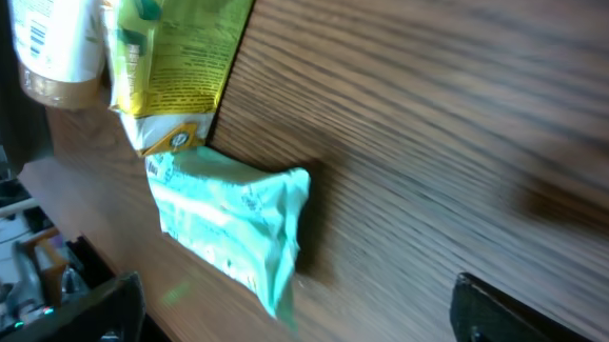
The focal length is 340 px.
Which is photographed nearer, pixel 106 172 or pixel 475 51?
pixel 475 51

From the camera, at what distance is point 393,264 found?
144 millimetres

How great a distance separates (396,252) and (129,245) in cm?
28.3

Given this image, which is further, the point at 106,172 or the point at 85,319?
the point at 106,172

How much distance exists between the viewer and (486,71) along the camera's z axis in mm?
101

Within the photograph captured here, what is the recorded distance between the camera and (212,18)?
13.7 centimetres

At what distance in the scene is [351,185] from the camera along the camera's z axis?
14.4 centimetres

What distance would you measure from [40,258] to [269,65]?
246.6 cm

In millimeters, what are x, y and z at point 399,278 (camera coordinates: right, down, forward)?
(40, 45, 145)

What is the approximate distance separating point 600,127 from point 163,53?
0.147 m

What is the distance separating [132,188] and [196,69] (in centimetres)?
17.1

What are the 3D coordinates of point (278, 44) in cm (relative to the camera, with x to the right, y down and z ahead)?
(-1.1, -5.3, 14.3)

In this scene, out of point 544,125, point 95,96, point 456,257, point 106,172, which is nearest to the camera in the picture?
point 544,125

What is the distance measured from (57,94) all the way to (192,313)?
0.644 feet

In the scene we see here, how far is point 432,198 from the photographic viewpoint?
0.124m

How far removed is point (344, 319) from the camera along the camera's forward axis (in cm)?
17.3

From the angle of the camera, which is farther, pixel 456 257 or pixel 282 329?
pixel 282 329

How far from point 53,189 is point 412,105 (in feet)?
1.608

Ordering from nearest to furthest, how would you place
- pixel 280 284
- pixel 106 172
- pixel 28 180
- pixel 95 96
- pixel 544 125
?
1. pixel 544 125
2. pixel 280 284
3. pixel 95 96
4. pixel 106 172
5. pixel 28 180

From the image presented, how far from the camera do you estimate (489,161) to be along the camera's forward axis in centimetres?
10.9

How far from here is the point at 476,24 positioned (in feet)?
0.323

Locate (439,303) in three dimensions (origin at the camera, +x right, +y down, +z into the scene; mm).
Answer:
(53, 52, 136)

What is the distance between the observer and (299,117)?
149 millimetres
